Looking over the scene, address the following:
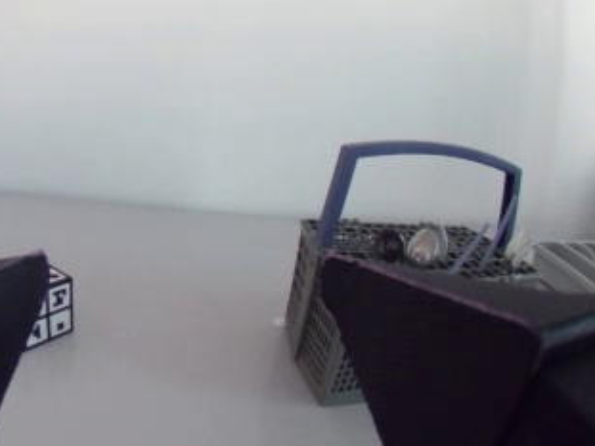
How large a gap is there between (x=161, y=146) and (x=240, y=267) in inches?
11.92

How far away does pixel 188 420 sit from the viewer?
0.999 ft

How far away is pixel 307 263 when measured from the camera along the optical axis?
0.402 metres

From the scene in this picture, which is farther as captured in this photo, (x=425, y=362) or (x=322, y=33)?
(x=322, y=33)

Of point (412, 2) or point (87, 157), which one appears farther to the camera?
point (412, 2)

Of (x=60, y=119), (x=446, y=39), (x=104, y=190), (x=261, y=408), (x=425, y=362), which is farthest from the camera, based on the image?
(x=446, y=39)

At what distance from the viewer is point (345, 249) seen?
0.373m

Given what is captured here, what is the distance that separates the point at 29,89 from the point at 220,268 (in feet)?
1.591

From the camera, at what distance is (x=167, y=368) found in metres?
0.357

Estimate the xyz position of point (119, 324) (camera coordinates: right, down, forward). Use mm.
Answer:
(-172, 107, 402)

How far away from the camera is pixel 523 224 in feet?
3.506

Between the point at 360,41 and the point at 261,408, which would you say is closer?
the point at 261,408

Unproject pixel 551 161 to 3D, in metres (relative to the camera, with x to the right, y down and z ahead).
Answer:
(0.709, -0.131, 1.037)

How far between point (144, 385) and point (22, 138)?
1.930ft

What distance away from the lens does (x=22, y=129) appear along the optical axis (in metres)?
0.664

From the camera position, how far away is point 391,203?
92.1 cm

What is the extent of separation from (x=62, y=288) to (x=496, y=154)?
957 millimetres

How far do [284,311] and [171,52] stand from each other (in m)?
0.494

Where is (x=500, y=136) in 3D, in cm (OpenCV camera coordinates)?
(50.0, -18.3, 95.7)

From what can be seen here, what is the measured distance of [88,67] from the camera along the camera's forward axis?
26.25 inches

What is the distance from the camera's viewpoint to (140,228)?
2.139 ft

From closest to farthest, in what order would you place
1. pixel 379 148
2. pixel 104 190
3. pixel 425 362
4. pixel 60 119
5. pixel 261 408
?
pixel 425 362 < pixel 261 408 < pixel 379 148 < pixel 60 119 < pixel 104 190

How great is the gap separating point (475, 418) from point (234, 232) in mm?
670
